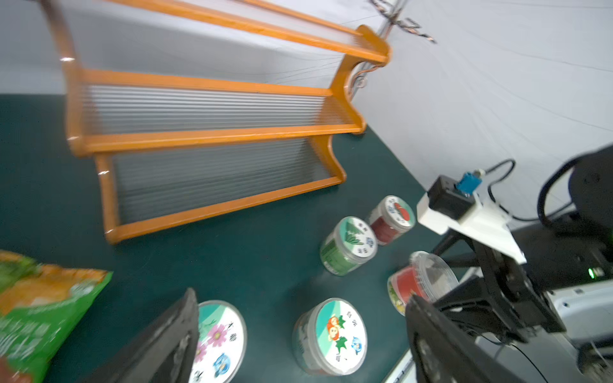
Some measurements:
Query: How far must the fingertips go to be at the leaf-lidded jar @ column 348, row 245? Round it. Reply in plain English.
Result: Estimated at 30 centimetres.
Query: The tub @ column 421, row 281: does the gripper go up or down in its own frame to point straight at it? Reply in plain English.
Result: In the tool frame, pointing straight at the tub @ column 421, row 281 requires the gripper to move down.
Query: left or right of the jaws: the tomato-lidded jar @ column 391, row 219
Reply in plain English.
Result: Right, no doubt.
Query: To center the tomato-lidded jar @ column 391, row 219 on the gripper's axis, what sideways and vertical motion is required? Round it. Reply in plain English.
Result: You'd move 19 centimetres to the right and 19 centimetres down.
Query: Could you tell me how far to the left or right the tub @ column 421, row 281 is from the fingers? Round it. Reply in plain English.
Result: That's 15 centimetres to the right.
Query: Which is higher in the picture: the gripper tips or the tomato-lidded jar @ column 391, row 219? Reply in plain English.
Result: The tomato-lidded jar @ column 391, row 219 is higher in the picture.
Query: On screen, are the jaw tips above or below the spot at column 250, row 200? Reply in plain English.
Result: The jaw tips appear below the spot at column 250, row 200 in the shot.
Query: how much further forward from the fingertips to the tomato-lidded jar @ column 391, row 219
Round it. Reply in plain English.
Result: The tomato-lidded jar @ column 391, row 219: 33 centimetres.
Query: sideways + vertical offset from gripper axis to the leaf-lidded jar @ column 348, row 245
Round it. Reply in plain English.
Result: To line the gripper up with the leaf-lidded jar @ column 348, row 245 in its own frame, it should move 8 centimetres to the right and 18 centimetres down.
